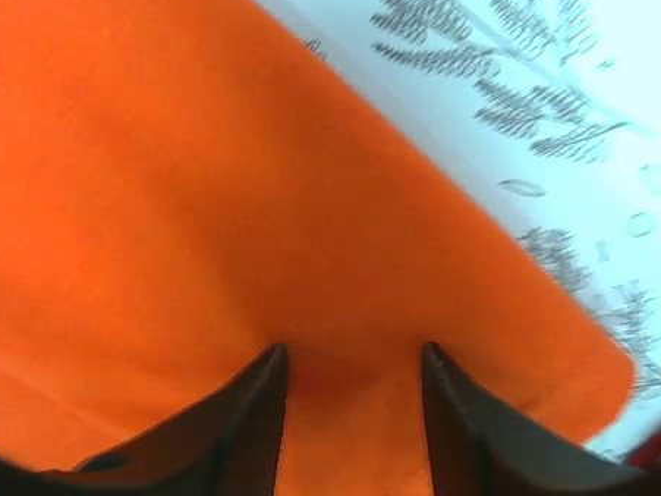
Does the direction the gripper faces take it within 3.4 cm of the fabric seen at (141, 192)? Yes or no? no
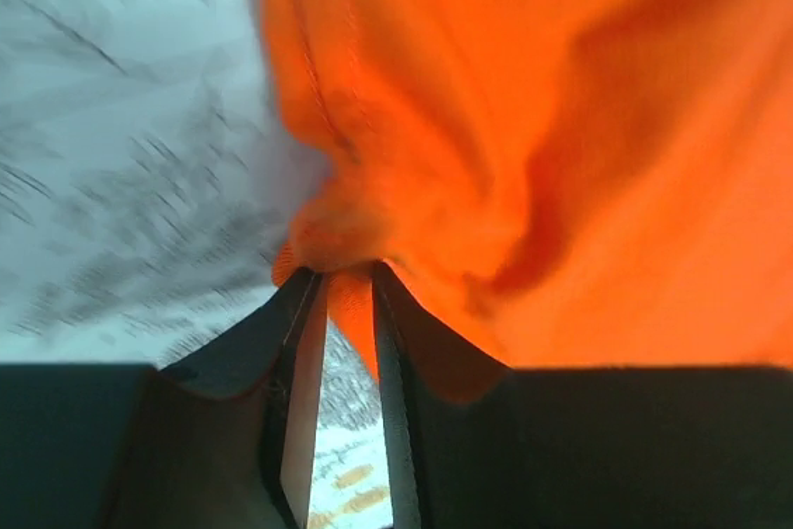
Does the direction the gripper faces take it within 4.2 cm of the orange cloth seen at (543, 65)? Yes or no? no
